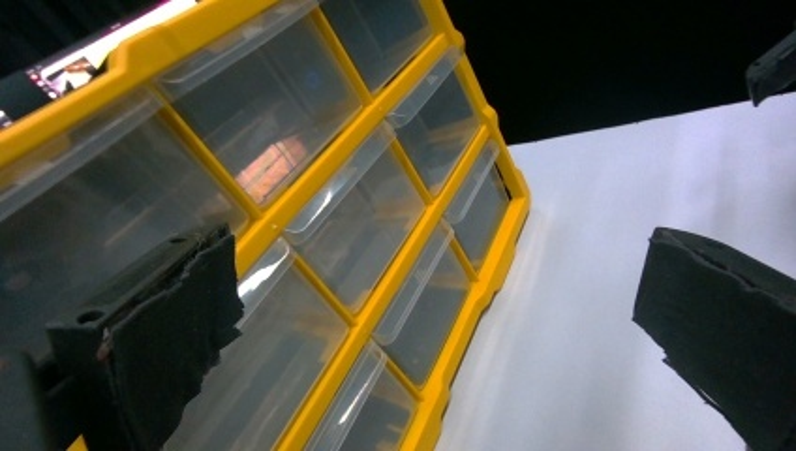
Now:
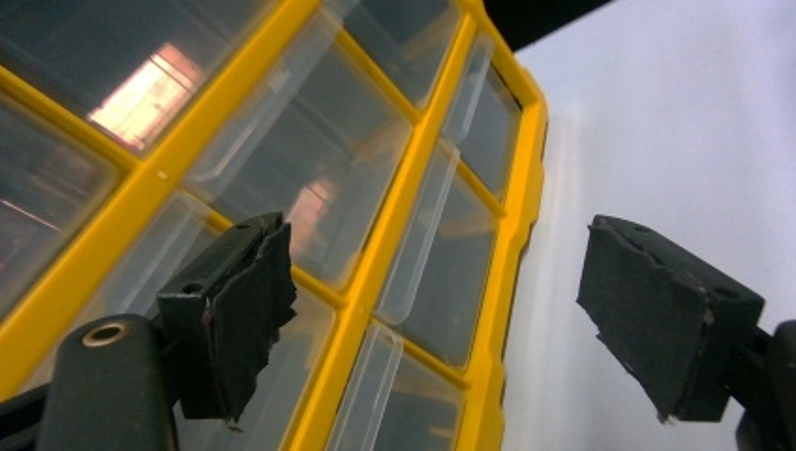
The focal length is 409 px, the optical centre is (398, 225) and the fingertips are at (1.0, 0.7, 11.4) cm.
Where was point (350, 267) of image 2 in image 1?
[363, 299]
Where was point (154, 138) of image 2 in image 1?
[272, 199]
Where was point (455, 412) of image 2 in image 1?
[408, 416]
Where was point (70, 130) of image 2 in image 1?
[229, 189]
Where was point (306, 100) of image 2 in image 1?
[362, 182]
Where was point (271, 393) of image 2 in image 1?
[297, 374]
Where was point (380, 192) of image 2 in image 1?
[393, 249]
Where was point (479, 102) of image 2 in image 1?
[478, 194]
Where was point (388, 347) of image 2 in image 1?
[375, 361]
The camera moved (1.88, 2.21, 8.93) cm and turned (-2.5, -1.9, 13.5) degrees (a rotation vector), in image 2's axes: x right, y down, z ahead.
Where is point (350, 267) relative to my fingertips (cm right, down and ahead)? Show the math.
Same point in image 1: (363, 299)
Lens distortion: small
Without the rotation = (363, 299) rotated by (2.5, 1.9, -13.5) degrees = (393, 285)
Disparity in x = 393 − 350 = 43 px
Pixels from centre = 393 − 398 = -5 px
Depth = (focal length × move right − pixels from centre × move ahead) ÷ disparity = (409 × 1.88 − (-5) × 8.93) ÷ 43 = (768.92 − (-44.65)) ÷ 43 = 813.57 ÷ 43 = 18.9 cm
Right of the camera = (x − centre x) × depth ÷ focal length = (350 − 398) × 18.9 ÷ 409 = -2.2 cm
Down from the camera = (y − centre y) × depth ÷ focal length = (267 − 225) × 18.9 ÷ 409 = 1.9 cm
From the fingertips = (right, down, depth) − fingertips = (-2.2, 1.9, 18.9) − (1.0, 0.7, 11.4) = (-3.2, 1.2, 7.5) cm
Between the fingers? no
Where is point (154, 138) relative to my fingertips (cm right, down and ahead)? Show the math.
Same point in image 1: (272, 199)
Lens distortion: small
Without the rotation = (272, 199) rotated by (2.5, 1.9, -13.5) degrees = (282, 210)
Disparity in x = 282 − 154 = 128 px
Pixels from centre = 282 − 398 = -116 px
Depth = (focal length × move right − pixels from centre × move ahead) ÷ disparity = (409 × 1.88 − (-116) × 8.93) ÷ 128 = (768.92 − (-1035.88)) ÷ 128 = 1804.8 ÷ 128 = 14.1 cm
Right of the camera = (x − centre x) × depth ÷ focal length = (154 − 398) × 14.1 ÷ 409 = -8.4 cm
Down from the camera = (y − centre y) × depth ÷ focal length = (138 − 225) × 14.1 ÷ 409 = -3.0 cm
From the fingertips = (right, down, depth) − fingertips = (-8.4, -3.0, 14.1) − (1.0, 0.7, 11.4) = (-9.4, -3.7, 2.7) cm
Between the fingers? no
